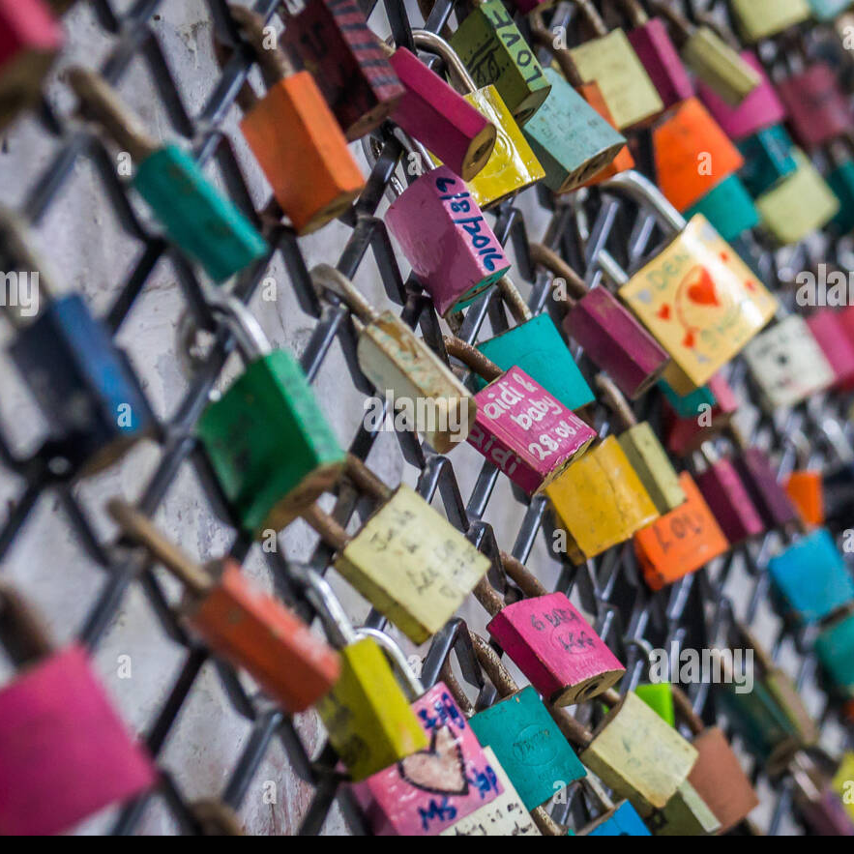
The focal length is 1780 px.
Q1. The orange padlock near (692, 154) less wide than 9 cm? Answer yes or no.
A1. yes

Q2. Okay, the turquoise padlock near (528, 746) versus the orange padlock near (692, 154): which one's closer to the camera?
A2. the turquoise padlock

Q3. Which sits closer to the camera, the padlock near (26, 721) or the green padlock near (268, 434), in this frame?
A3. the padlock

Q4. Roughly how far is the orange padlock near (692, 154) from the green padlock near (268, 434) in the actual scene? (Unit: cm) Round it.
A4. 30 cm

